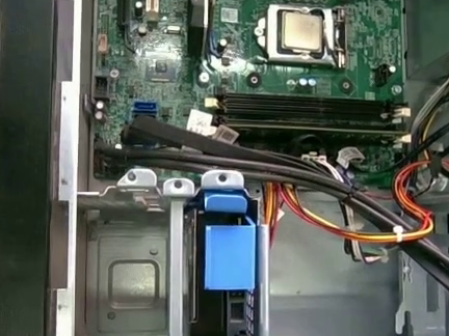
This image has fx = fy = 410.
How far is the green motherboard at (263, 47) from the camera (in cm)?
32.8
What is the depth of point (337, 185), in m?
0.257
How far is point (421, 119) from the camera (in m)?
0.329
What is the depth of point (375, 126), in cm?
31.8
